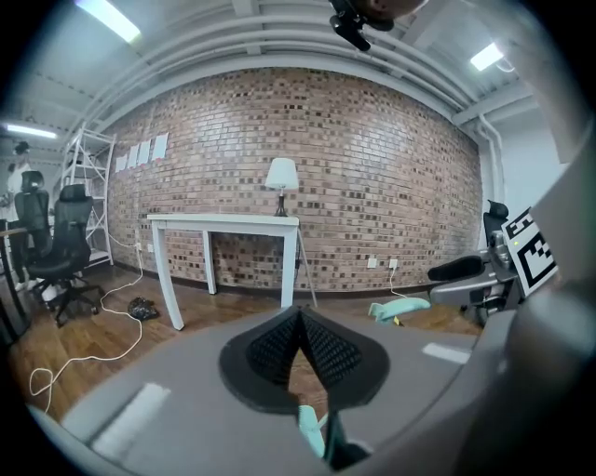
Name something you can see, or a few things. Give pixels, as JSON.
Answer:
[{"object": "pan", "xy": [311, 429]}]

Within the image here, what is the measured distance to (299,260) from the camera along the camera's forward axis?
1213 mm

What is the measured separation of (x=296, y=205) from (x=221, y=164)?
77.2 centimetres

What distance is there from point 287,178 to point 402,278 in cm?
153.5

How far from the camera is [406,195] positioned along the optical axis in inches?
45.17

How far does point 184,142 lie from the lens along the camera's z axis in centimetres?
99.9

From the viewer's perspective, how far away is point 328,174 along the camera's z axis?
1107 mm

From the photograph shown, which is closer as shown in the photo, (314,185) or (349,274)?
(314,185)

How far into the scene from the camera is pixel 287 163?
802mm

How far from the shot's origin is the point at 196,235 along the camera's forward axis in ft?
3.769

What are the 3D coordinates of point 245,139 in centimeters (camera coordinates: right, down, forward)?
(-44.5, -85.8, 103.5)

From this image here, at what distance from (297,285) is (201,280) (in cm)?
95.8

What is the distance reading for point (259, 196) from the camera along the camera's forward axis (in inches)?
44.19

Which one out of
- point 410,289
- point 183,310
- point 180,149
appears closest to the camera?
point 183,310

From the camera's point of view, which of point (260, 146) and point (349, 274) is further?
point (349, 274)

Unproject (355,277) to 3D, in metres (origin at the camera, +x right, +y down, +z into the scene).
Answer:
(0.565, 0.384, 1.257)

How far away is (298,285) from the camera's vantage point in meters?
1.250

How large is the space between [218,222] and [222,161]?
34.02 inches
